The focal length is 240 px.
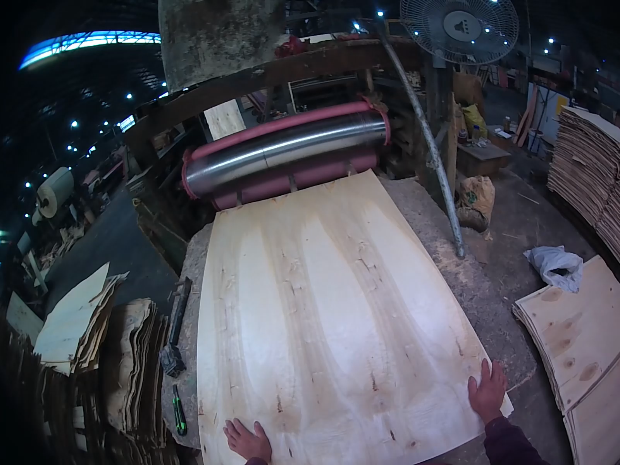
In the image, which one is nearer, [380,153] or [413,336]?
[413,336]

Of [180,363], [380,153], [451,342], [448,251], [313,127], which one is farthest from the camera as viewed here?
[380,153]

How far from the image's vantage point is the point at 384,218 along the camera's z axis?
95.7 centimetres

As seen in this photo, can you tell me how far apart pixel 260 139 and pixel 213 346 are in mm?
994

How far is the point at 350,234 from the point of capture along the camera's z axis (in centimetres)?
93.3

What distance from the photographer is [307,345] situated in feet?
2.079

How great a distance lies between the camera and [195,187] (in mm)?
1166

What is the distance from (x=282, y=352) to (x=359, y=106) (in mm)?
1256

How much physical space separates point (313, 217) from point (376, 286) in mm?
462

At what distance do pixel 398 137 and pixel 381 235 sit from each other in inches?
30.27

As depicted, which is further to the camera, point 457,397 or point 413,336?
point 413,336

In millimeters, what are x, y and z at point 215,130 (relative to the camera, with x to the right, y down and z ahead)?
(-1975, -2038, 4245)

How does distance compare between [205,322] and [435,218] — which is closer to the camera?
[205,322]

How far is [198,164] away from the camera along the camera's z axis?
1.152m

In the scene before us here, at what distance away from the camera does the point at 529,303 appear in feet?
3.326

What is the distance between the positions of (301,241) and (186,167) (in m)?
0.785

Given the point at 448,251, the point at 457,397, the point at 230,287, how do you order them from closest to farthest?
the point at 457,397
the point at 448,251
the point at 230,287

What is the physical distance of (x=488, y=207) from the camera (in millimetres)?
1586

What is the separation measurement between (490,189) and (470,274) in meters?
1.272

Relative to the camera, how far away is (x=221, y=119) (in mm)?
4295

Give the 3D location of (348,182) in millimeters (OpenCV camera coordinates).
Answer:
(193, -256, 1192)

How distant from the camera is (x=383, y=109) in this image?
110.6cm

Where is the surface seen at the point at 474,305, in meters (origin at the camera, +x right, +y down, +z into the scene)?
(0.506, 0.231, 0.589)
